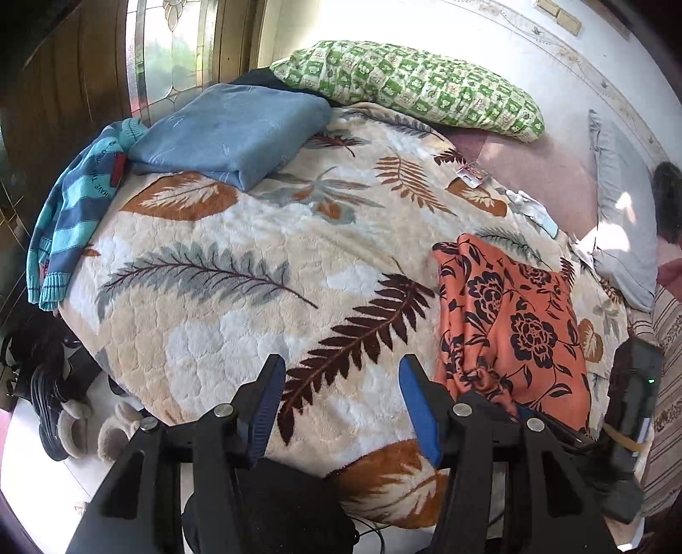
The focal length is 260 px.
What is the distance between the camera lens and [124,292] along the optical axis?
0.657 feet

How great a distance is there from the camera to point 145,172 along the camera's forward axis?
0.276 m

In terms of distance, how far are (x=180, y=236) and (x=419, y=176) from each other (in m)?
0.407

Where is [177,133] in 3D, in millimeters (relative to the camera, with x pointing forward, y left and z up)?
(282, 244, 240)

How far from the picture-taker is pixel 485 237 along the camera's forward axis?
1.288 feet

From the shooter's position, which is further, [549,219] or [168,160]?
[549,219]

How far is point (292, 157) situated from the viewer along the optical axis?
0.370 meters

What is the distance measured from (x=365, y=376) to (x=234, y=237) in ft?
0.642

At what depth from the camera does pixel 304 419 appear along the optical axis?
18.8 centimetres

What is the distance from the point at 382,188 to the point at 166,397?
0.390m

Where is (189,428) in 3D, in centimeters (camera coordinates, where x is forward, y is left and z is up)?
(6.6, 4.9, -4.4)

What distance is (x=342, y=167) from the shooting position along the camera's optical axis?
38.9cm

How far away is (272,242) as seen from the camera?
268 millimetres

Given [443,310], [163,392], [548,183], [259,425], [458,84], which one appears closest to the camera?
[259,425]

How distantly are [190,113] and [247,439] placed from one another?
46.8 centimetres

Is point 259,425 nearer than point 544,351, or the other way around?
point 259,425

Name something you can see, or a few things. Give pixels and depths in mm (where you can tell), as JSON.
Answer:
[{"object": "green checked pillow", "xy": [408, 85], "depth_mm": 426}, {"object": "folded blue cloth", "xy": [230, 127], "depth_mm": 305}, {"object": "grey pillow", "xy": [617, 222]}, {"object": "striped teal sweater", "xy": [72, 212]}, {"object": "leaf-print blanket", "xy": [239, 307], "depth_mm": 223}]

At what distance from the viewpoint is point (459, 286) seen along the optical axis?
0.257 metres
